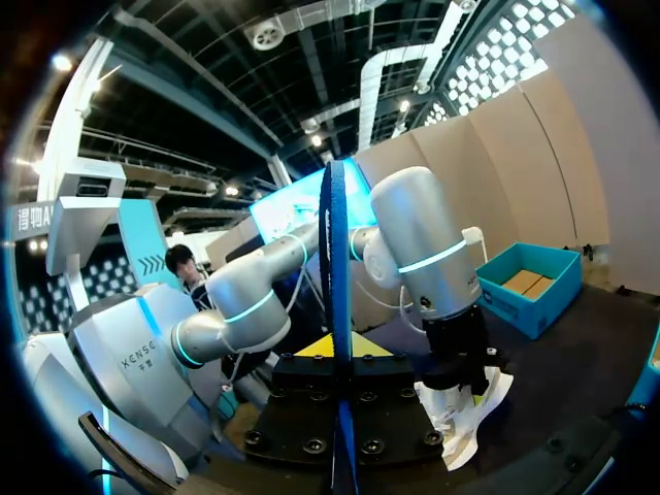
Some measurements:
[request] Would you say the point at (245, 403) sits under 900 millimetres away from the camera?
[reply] No
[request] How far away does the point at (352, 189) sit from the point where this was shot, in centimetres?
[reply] That's 187.5 centimetres.
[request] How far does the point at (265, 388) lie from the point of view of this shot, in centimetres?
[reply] 121.5 centimetres, roughly.
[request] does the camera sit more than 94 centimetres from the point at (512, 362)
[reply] No
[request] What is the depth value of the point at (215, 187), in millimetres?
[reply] 4617 millimetres, roughly.
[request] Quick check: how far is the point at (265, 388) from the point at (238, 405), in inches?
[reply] I'd say 53.2 inches.
